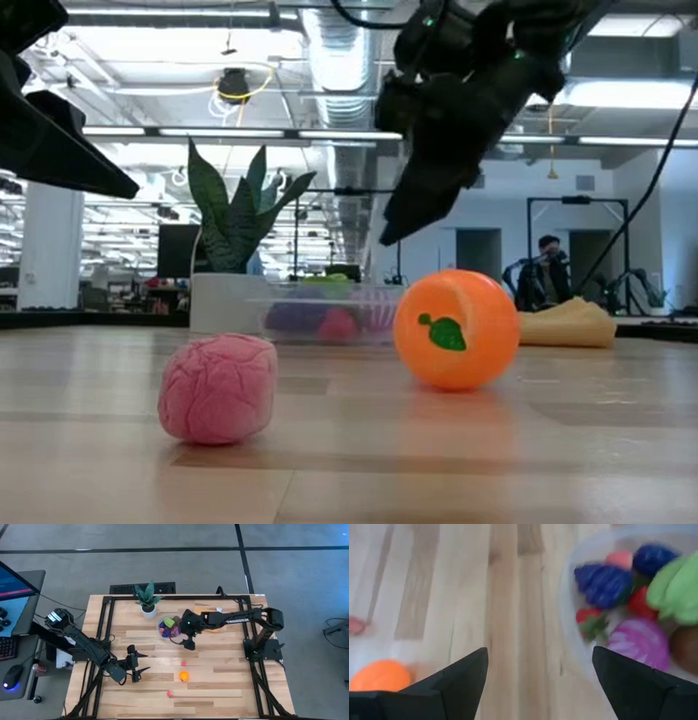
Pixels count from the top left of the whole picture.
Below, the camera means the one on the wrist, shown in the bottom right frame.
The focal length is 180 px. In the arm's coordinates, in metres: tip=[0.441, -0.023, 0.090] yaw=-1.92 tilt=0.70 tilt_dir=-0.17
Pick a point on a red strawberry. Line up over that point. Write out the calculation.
Red strawberry: pixel (588, 622)
Spot straight below the gripper: (546, 667)
Offset right in the picture ≈ 0.046 m
Offset up in the picture ≈ 0.042 m
Picture right, in the arm's axes = (cos(yaw), sin(yaw)) = (cos(-1.92), sin(-1.92)) = (-0.342, -0.940)
Picture up, in the arm's axes = (-sin(yaw), cos(yaw)) = (0.940, -0.342)
Move = offset right · picture right + offset up · picture up = 0.046 · (-0.342, -0.940) + 0.042 · (0.940, -0.342) = (0.024, -0.058) m
New position = tip + move = (0.441, -0.023) + (0.024, -0.058) = (0.465, -0.081) m
Distance to move = √(0.024² + (-0.058)²) = 0.063 m
Lined up before moving (within 0.02 m)? 0.063 ≥ 0.02, so no
